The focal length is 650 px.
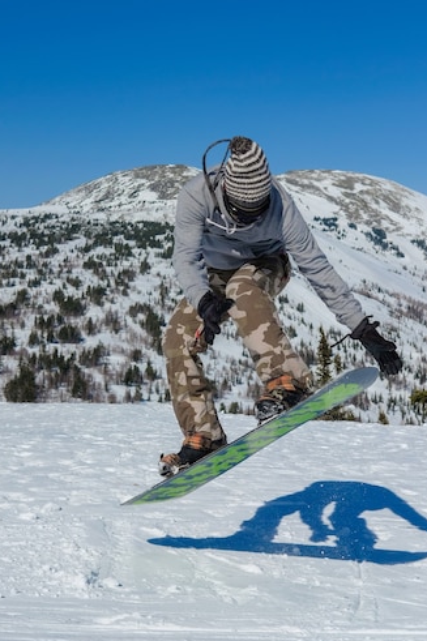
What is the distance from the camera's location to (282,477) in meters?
8.28

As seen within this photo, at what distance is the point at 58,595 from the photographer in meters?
3.89

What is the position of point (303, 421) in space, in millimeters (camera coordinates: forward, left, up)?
(4991, -697, -778)

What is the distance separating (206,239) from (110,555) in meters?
2.53

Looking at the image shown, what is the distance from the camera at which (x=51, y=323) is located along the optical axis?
4106 centimetres

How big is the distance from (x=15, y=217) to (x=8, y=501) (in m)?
75.0

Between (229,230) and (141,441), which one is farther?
(141,441)

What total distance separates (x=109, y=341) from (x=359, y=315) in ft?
118

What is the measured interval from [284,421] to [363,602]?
1.33m

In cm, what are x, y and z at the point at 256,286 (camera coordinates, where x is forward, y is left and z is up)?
(522, -35, 27)

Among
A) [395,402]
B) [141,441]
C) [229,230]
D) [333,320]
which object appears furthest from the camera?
[333,320]

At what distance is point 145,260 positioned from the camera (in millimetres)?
56223

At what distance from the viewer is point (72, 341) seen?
3935 cm

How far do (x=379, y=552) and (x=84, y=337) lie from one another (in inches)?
1437

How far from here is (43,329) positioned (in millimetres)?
40217

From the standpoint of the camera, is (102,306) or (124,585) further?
(102,306)

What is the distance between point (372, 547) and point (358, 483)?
251 cm

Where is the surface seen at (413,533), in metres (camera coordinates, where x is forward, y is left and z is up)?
(6.02, -1.87, -1.99)

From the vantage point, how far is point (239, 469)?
8750 mm

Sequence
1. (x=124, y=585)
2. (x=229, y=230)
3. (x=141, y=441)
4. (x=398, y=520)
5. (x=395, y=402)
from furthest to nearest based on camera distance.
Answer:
(x=395, y=402) > (x=141, y=441) > (x=398, y=520) > (x=229, y=230) > (x=124, y=585)

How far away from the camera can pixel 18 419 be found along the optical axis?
13.2m

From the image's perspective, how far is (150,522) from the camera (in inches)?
228
